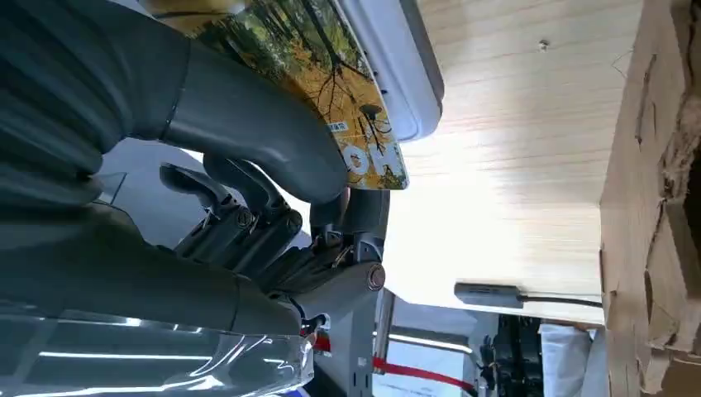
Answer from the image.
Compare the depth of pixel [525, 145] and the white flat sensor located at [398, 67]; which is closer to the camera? the white flat sensor located at [398, 67]
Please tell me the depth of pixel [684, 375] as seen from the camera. ~9.4 cm
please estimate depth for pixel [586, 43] ~11.7 cm
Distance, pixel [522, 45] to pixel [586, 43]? ~1.9 cm
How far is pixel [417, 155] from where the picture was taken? ~20.1 cm
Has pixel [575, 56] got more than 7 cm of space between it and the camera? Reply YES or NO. YES
